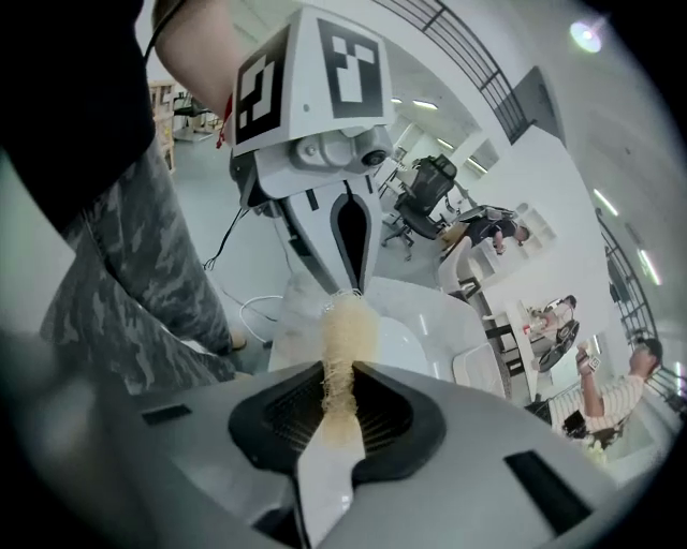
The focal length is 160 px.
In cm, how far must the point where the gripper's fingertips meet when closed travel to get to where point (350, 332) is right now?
2.0

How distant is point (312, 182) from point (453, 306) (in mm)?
462

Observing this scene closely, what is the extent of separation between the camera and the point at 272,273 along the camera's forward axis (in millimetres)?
1070

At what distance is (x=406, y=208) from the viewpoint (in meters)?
1.64

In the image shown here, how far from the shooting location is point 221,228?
41.46 inches

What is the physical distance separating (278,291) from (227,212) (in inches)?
33.87

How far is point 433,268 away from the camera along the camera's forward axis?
2.25m

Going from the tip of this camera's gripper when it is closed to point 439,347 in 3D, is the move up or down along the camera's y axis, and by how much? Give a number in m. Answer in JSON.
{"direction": "down", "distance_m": 0.088}

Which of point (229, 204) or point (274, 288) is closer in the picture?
point (274, 288)

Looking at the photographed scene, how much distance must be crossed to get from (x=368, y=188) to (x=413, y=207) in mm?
1878

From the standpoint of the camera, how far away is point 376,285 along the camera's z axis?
0.934ft

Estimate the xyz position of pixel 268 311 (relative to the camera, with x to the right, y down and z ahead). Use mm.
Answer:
(-462, 212, 927)

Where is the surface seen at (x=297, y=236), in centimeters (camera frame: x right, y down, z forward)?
(-3.3, -2.9, 11.1)

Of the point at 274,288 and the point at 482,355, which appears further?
the point at 274,288

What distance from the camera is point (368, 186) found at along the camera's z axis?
12.8cm

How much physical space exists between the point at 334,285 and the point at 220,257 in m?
1.18

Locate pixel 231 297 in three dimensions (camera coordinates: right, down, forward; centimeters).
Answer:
(-68.9, 12.6, 86.6)

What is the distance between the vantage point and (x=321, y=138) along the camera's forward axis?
0.241ft

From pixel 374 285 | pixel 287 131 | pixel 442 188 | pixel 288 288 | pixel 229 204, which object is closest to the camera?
pixel 287 131

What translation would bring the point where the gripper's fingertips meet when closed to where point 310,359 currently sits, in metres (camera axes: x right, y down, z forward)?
(-0.031, 0.040, 0.062)

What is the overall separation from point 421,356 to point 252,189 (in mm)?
308

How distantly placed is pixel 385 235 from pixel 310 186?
197.3 cm

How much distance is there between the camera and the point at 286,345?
16.5 cm

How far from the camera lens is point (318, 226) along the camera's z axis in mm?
101

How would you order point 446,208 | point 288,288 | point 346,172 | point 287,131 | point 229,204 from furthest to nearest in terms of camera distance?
point 446,208, point 229,204, point 288,288, point 346,172, point 287,131

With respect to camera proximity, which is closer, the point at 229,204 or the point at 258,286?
the point at 258,286

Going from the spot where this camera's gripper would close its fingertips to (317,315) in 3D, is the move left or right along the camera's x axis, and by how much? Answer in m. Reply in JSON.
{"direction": "left", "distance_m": 0.028}
